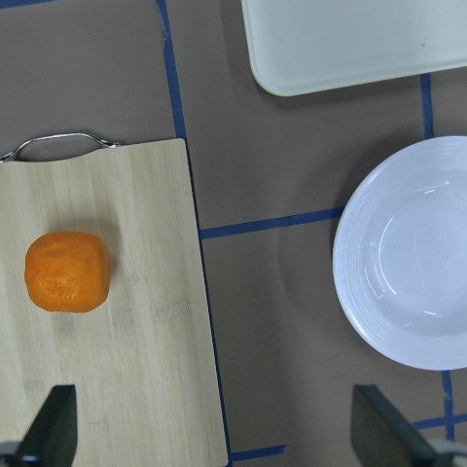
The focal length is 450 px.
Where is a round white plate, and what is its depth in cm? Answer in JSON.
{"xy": [410, 243], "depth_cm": 44.9}
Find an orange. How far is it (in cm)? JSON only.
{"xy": [68, 263], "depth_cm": 36.6}
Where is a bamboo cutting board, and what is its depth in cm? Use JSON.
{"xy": [137, 355], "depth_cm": 44.6}
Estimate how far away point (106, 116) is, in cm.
43.0
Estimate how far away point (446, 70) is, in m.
0.436
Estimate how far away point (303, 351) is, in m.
0.465
